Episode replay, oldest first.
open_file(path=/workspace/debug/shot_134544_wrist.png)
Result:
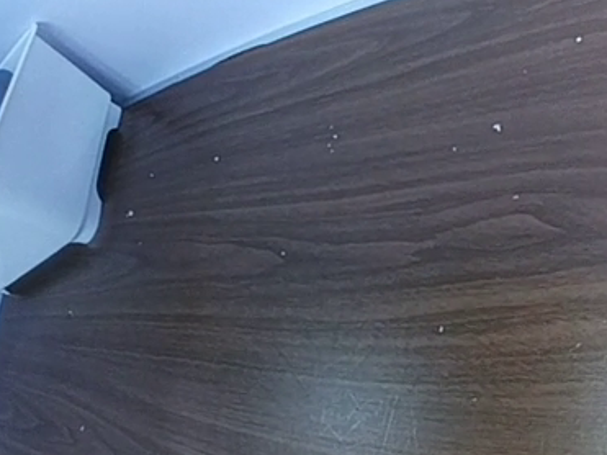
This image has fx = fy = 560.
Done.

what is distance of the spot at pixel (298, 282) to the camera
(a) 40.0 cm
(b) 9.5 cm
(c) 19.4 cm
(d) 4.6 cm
a
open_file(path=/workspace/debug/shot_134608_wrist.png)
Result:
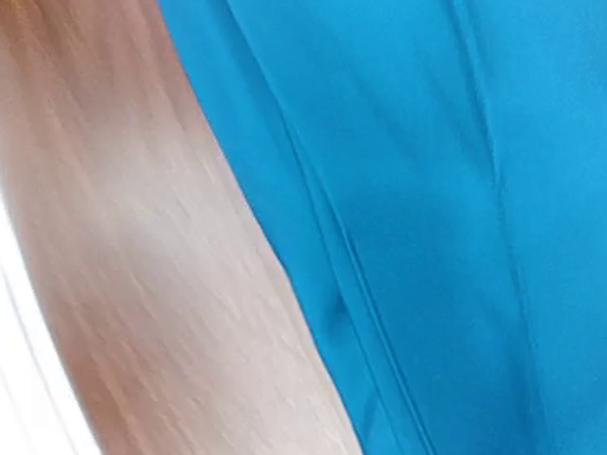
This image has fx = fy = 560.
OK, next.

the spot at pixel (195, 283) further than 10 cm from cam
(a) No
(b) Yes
b
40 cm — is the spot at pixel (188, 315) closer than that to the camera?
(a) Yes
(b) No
a
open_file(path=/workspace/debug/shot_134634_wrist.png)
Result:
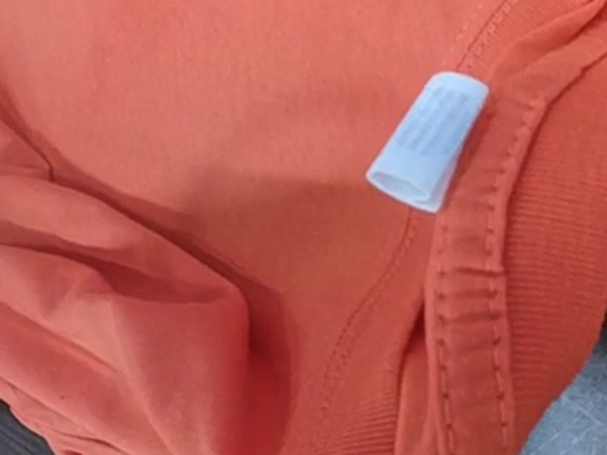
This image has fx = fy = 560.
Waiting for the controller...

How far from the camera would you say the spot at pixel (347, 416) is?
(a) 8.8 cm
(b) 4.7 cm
a
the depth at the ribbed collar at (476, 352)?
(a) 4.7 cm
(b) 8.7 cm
b
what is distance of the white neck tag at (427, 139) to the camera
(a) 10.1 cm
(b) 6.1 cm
a
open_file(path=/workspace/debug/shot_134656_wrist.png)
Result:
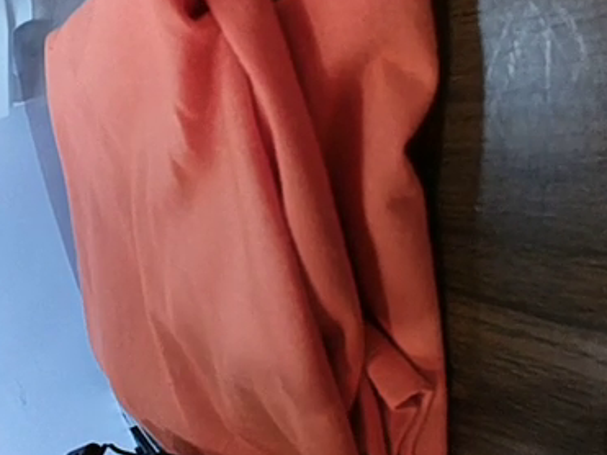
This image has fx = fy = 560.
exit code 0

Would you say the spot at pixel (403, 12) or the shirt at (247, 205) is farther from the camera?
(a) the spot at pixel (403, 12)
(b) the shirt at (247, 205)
b
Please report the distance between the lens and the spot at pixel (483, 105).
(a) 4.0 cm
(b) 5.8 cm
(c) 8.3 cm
c
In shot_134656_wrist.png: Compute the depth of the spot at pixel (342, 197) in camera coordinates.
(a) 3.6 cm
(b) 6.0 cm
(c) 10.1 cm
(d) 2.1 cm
c
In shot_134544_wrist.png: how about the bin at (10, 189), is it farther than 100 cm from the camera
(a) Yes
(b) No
b
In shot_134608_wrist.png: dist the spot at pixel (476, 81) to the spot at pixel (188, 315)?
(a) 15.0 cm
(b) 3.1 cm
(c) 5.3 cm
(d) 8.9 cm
a
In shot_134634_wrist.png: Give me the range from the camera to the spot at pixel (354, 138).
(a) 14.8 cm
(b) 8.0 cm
a
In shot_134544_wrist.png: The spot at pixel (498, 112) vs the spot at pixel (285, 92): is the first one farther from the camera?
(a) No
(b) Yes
a
